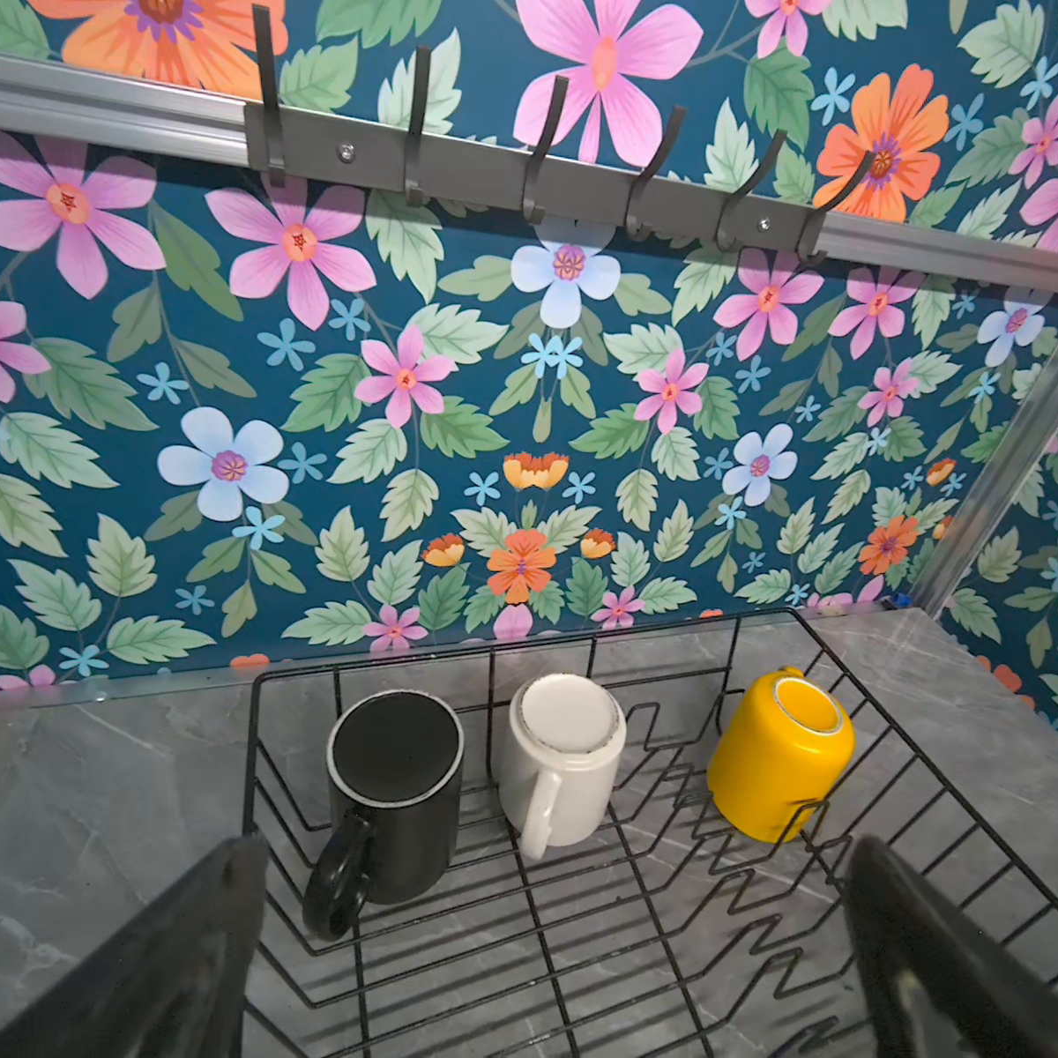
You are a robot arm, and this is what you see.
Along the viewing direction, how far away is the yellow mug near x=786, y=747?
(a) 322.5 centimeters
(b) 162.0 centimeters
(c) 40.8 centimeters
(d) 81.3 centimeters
(c)

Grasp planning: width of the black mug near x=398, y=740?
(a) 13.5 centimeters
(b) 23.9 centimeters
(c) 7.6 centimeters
(c)

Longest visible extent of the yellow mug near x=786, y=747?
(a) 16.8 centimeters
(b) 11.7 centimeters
(b)

